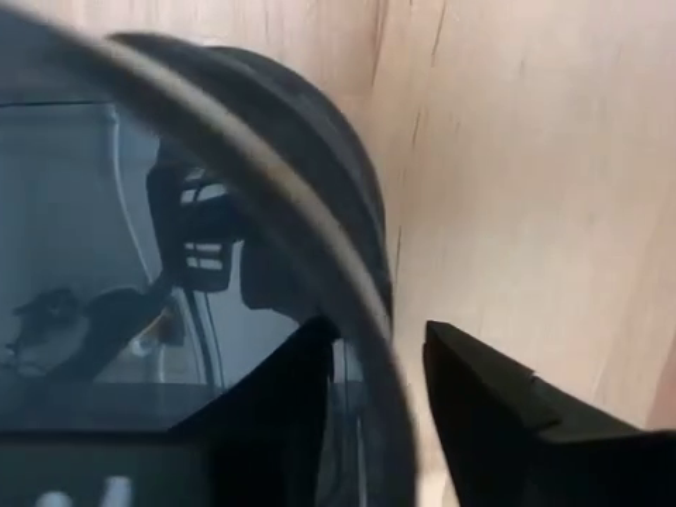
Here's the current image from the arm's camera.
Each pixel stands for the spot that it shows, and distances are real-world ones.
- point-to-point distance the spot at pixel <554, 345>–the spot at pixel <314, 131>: 113 mm
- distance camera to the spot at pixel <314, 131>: 142 mm
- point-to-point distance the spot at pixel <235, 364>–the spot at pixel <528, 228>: 116 mm
